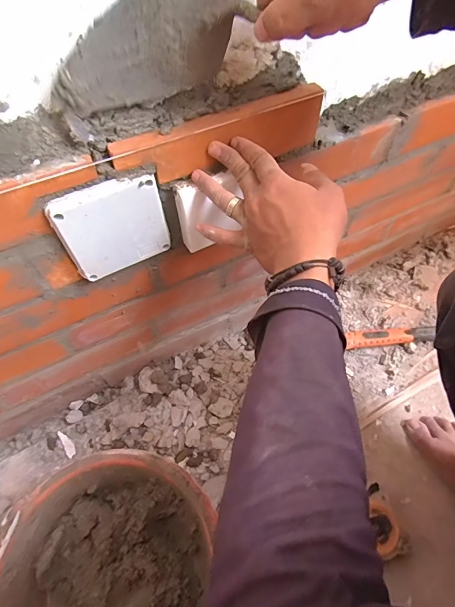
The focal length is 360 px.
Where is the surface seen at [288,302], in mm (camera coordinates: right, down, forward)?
(44, -1, 258)

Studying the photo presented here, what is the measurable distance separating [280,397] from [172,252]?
0.266 meters

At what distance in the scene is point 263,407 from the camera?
225 mm

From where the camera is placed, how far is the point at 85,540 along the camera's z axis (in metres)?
0.413

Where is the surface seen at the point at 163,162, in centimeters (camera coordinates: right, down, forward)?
(-6.2, -13.6, 34.2)

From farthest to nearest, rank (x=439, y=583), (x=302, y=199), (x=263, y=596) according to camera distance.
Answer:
(x=439, y=583)
(x=302, y=199)
(x=263, y=596)

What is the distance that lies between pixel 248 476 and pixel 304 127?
358mm

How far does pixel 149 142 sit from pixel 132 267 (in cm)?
15.2

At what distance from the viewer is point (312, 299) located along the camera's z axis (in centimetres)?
25.3

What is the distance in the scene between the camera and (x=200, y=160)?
14.26 inches

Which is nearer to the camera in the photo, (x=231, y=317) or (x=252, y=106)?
(x=252, y=106)

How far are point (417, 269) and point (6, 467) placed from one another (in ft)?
2.706

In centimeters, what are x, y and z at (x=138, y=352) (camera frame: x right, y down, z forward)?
(-14.5, 8.1, 58.2)

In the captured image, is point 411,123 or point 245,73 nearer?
point 245,73

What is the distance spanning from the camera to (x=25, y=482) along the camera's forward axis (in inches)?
21.16

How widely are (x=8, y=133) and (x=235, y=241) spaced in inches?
8.36

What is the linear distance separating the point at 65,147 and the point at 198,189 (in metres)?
0.125

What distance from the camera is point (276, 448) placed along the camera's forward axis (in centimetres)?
20.5

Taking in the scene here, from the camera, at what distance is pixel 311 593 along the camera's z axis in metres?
0.158

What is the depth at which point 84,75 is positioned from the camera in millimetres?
276

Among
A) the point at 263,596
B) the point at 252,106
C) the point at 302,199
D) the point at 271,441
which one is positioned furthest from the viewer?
the point at 252,106

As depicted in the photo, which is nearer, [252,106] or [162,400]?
[252,106]

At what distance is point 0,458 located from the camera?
560 millimetres
